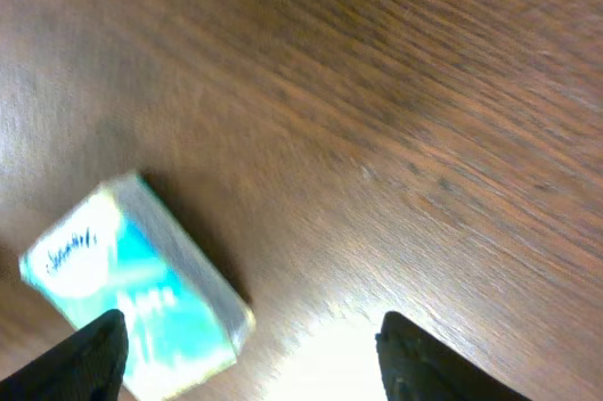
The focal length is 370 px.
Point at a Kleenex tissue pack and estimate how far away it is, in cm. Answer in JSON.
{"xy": [115, 259], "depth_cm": 12.2}
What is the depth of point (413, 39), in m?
0.113
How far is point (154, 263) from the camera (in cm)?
12.1
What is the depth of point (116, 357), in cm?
8.9
